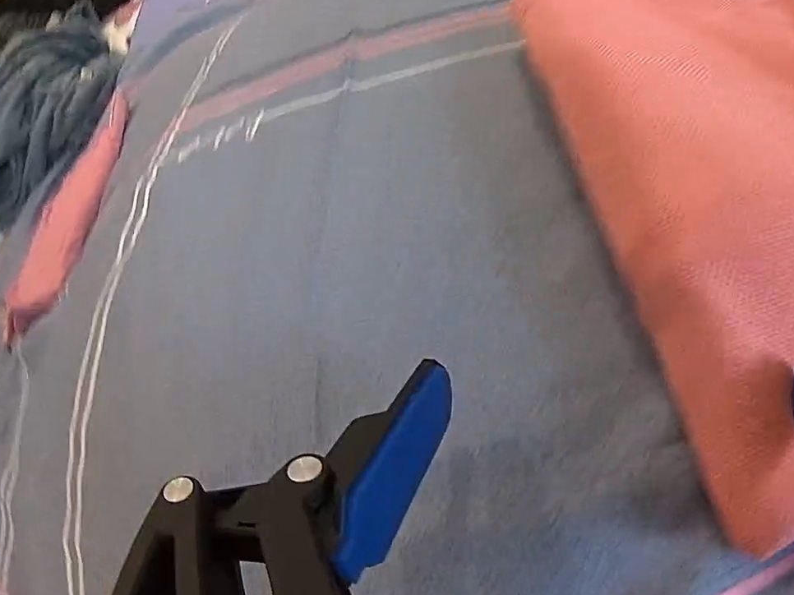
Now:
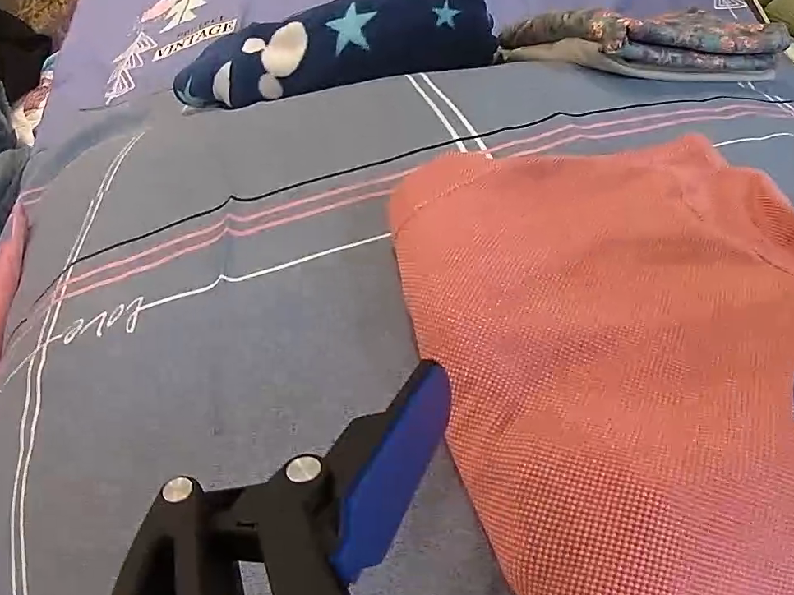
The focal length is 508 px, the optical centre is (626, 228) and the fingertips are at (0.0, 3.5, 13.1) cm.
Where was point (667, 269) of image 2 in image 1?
[767, 71]
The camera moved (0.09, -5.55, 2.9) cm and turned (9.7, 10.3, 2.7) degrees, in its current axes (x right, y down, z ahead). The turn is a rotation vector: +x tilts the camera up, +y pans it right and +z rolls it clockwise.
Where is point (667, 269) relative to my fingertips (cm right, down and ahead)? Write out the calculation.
Match in image 1: (767, 71)
Lens distortion: too large to triangulate
Estimated depth ≈ 21.0 cm
Right of the camera = (x − centre x) × depth ÷ focal length = (667 − 626) × 21.0 ÷ 508 = 1.7 cm
Down from the camera = (y − centre y) × depth ÷ focal length = (269 − 228) × 21.0 ÷ 508 = 1.7 cm
Offset = (right, down, depth) − fingertips = (1.7, 1.7, 21.0) − (0.0, 3.5, 13.1) = (1.7, -1.8, 7.9) cm
Between the fingers? no
